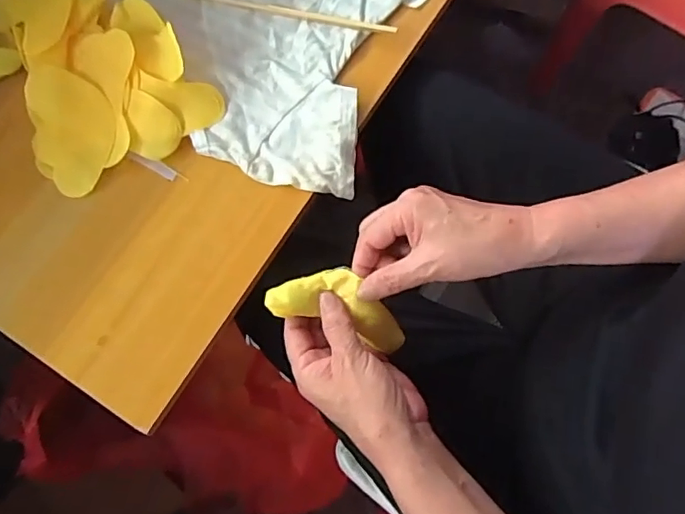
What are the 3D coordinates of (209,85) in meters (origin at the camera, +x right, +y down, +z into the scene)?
(-0.122, -0.158, 0.484)

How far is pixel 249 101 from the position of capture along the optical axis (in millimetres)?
484

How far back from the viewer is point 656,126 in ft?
2.454

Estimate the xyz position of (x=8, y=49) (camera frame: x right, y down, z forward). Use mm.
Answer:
(-320, -199, 502)

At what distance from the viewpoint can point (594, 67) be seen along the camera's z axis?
1113 millimetres

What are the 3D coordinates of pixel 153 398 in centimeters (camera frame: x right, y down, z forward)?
(-14.5, 10.8, 40.6)

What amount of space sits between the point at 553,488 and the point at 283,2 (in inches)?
18.87

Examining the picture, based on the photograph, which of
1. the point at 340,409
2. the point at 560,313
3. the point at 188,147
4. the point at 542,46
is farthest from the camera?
the point at 542,46

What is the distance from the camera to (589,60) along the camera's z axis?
1107mm

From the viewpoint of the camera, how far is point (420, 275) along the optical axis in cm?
36.2

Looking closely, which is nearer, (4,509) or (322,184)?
(322,184)

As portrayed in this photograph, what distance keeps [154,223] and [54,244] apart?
0.281ft

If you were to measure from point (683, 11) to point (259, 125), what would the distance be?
0.665 m

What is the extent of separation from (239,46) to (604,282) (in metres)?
0.379

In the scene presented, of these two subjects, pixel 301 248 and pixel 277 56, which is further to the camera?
pixel 301 248

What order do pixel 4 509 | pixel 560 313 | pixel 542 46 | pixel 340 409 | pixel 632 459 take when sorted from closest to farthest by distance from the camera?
pixel 632 459 → pixel 340 409 → pixel 560 313 → pixel 4 509 → pixel 542 46

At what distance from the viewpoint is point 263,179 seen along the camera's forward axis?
1.503 ft

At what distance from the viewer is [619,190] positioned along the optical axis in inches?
14.31

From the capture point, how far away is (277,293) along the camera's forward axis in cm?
39.6

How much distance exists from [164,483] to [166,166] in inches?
17.07

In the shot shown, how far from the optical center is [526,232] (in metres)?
0.348

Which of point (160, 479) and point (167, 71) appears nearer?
point (167, 71)

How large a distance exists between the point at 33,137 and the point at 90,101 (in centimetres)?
6.5
